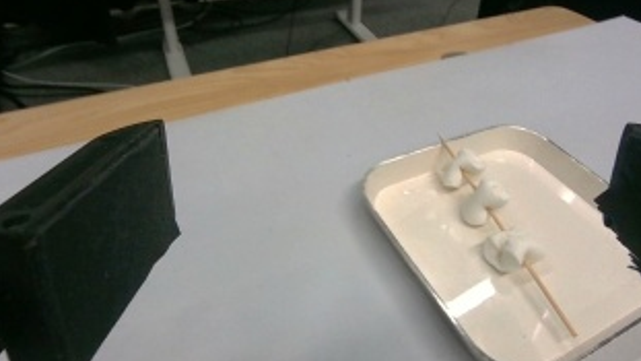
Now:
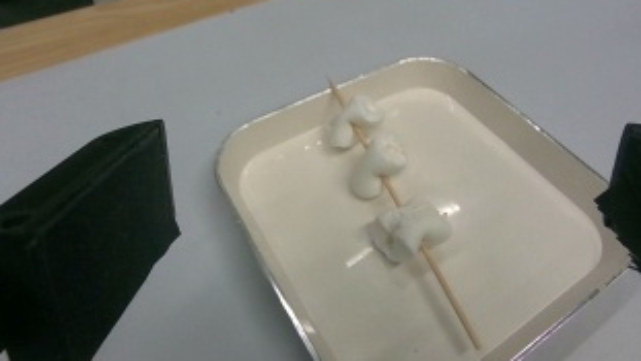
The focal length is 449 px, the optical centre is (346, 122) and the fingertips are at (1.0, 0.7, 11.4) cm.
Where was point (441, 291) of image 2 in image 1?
[542, 295]
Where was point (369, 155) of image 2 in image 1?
[479, 192]
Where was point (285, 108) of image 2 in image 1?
[409, 154]
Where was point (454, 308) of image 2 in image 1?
[554, 307]
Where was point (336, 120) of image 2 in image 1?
[449, 166]
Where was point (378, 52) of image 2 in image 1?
[470, 121]
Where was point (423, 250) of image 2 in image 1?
[526, 265]
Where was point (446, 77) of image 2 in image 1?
[530, 143]
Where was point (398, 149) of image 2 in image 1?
[503, 189]
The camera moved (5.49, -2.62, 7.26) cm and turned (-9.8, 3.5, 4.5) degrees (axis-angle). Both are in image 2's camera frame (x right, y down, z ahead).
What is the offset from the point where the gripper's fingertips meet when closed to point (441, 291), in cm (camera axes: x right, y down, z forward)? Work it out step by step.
Same point in image 1: (542, 295)
Lens distortion: small
With the camera's turn undone = (542, 295) rotated by (9.8, -3.5, -4.5) degrees = (511, 195)
Disparity in y = 195 − 291 = -96 px
Pixels from centre = 195 − 122 = 73 px
Depth = (focal length × move down − pixels from centre × move ahead) ÷ disparity = (449 × (-2.62) − 73 × 7.26) ÷ (-96) = (-1176.38 − 529.98) ÷ (-96) = -1706.36 ÷ (-96) = 17.8 cm
Right of the camera = (x − centre x) × depth ÷ focal length = (441 − 346) × 17.8 ÷ 449 = 3.8 cm
Down from the camera = (y − centre y) × depth ÷ focal length = (291 − 122) × 17.8 ÷ 449 = 6.7 cm
From the fingertips = (right, down, depth) − fingertips = (3.8, 6.7, 17.8) − (1.0, 0.7, 11.4) = (2.8, 6.0, 6.4) cm
Is that point where the fingertips would close? no
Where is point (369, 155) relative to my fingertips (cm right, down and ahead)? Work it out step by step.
Same point in image 1: (479, 192)
Lens distortion: small
With the camera's turn undone = (479, 192) rotated by (9.8, -3.5, -4.5) degrees = (450, 105)
Disparity in x = 450 − 369 = 81 px
Pixels from centre = 450 − 346 = 104 px
Depth = (focal length × move right − pixels from centre × move ahead) ÷ disparity = (449 × 5.49 − 104 × 7.26) ÷ 81 = (2465.01 − 755.04) ÷ 81 = 1709.97 ÷ 81 = 21.1 cm
Right of the camera = (x − centre x) × depth ÷ focal length = (369 − 346) × 21.1 ÷ 449 = 1.1 cm
Down from the camera = (y − centre y) × depth ÷ focal length = (155 − 122) × 21.1 ÷ 449 = 1.6 cm
From the fingertips = (right, down, depth) − fingertips = (1.1, 1.6, 21.1) − (1.0, 0.7, 11.4) = (0.1, 0.9, 9.7) cm
Is that point where the fingertips would close? no
